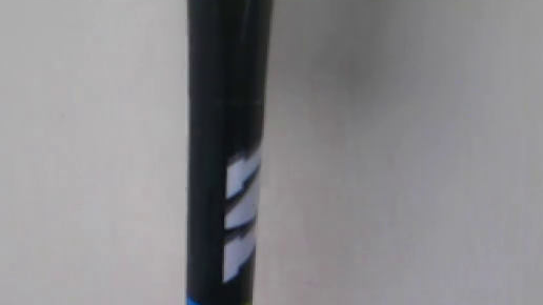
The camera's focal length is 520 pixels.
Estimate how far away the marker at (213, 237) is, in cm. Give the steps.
True size: about 1.2 cm
Edge pixels: (188, 237), (255, 237)
Size in the image = 255 - 188 = 67 px
Depth = focal length * true size / size in the image = 520 * 1.2 / 67 = 9.3 cm
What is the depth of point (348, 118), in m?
0.145
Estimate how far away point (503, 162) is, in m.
0.134
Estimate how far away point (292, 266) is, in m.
0.164
